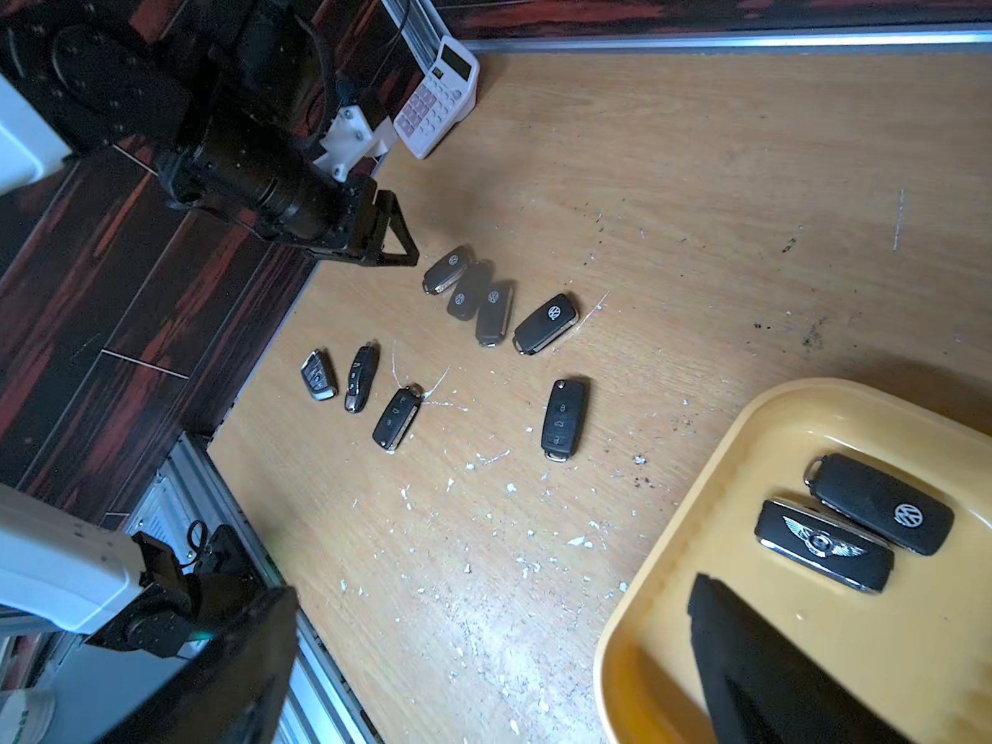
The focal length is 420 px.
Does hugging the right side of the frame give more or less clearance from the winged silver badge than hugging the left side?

Less.

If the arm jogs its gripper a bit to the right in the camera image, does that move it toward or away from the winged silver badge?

Toward.

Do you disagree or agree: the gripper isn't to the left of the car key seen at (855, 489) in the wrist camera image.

Disagree.

